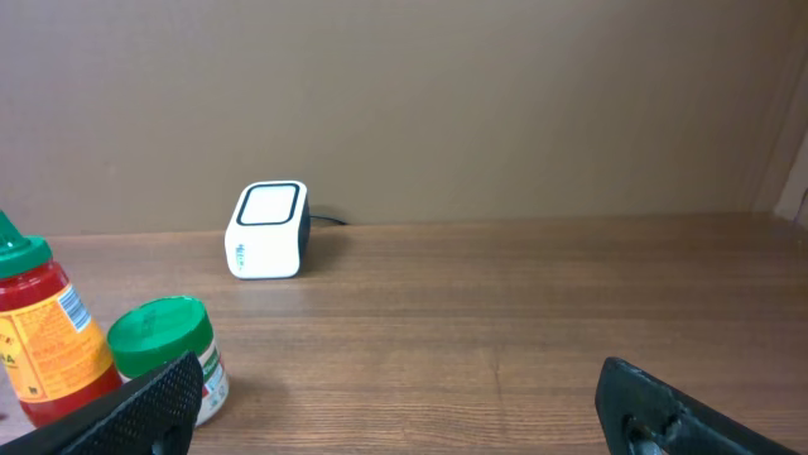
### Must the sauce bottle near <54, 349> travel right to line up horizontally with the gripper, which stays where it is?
Yes.

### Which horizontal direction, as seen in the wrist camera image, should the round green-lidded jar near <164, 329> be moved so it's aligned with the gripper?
right

